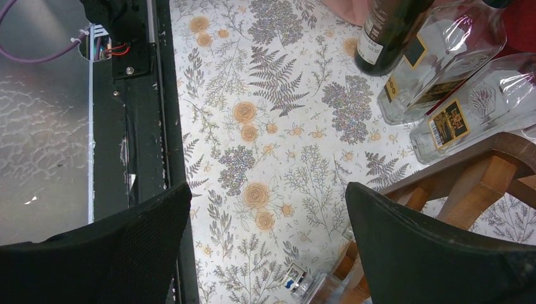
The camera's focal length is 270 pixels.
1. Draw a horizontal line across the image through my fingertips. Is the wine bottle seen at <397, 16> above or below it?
above
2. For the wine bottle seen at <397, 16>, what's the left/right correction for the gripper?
right: 0.168 meters
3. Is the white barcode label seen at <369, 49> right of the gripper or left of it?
right
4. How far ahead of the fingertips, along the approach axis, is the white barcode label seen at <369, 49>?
approx. 0.318 meters
